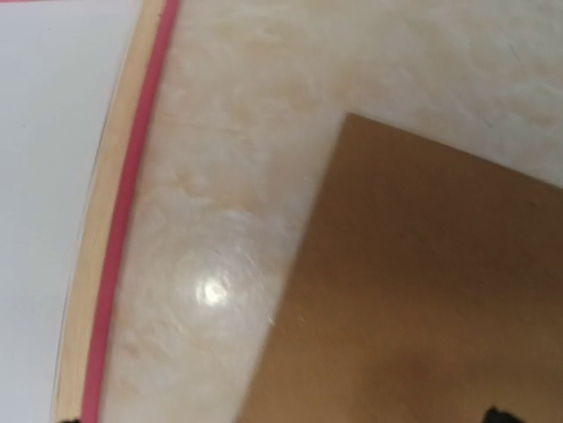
<question>For this image, is the brown backing board @ column 422, row 291 less than 10 centimeters away from the camera? Answer yes or no.</question>
<answer>No</answer>
<question>Which one's further back, the surface at column 74, row 76 or the surface at column 215, row 347?</question>
<answer>surface at column 74, row 76</answer>
<question>Tell me if the surface at column 463, row 226 is beyond 10 centimeters from the camera. Answer yes or no.</question>
<answer>Yes</answer>
<question>Tell me the distance from the viewpoint to the surface at column 409, row 25. Give it in centimetres. Roughly is fine.</question>
<answer>26</answer>
<question>Would you say the surface at column 373, row 299 is behind the surface at column 95, row 139, depth-wise, from the camera's view? Answer yes or no.</question>
<answer>No</answer>
<question>Tell me how far into the scene the surface at column 160, row 283 sits, measured from the camera. Give it in centimetres. Roughly is fine.</question>
<answer>22</answer>
<question>What's the spatial distance between the surface at column 74, row 76 and the brown backing board @ column 422, row 291 (centimetres)? Roughly is fine.</question>
<answer>24</answer>
